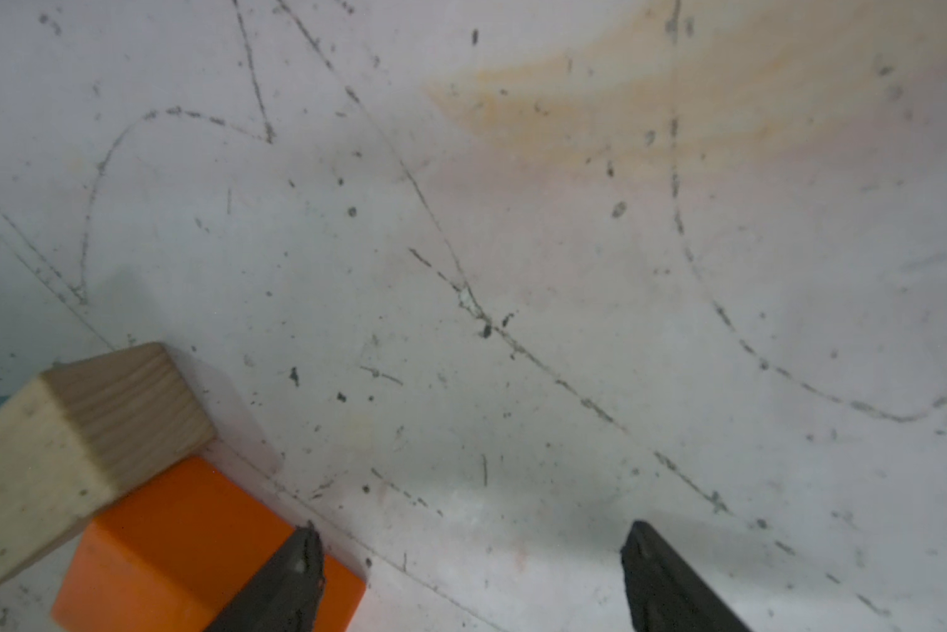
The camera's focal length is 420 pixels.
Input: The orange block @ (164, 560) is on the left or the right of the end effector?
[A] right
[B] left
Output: B
